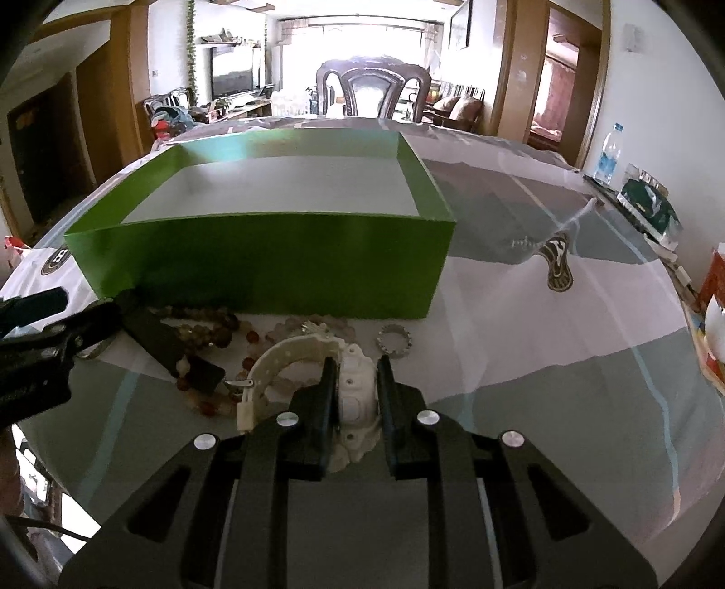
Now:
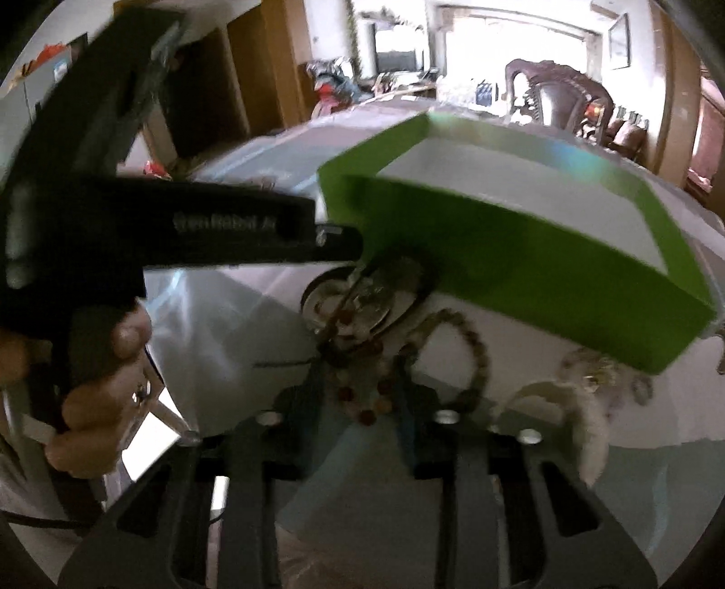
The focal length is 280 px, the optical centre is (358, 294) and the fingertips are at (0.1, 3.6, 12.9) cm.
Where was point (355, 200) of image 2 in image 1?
[102, 253]
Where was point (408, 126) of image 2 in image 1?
[159, 161]
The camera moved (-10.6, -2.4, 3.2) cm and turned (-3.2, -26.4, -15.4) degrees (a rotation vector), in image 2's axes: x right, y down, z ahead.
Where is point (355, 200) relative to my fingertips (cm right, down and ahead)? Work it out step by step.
In image 1: (102, 253)
Lens distortion: too large to triangulate
Estimated depth ~ 17.2 cm
Right of the camera ~ -0.2 cm
Down from the camera ~ -6.0 cm
Offset = (right, down, depth) - fingertips = (-0.2, -6.0, 17.2) - (0.1, 3.6, 12.9) = (-0.3, -9.6, 4.3) cm
Between the fingers? no
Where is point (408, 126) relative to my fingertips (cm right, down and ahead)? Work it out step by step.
In image 1: (159, 161)
Lens distortion: too large to triangulate
Estimated depth ~ 24.5 cm
Right of the camera ~ 5.1 cm
Down from the camera ~ -17.2 cm
Offset = (right, down, depth) - fingertips = (5.1, -17.2, 24.5) - (0.1, 3.6, 12.9) = (5.0, -20.8, 11.6) cm
Between the fingers? no
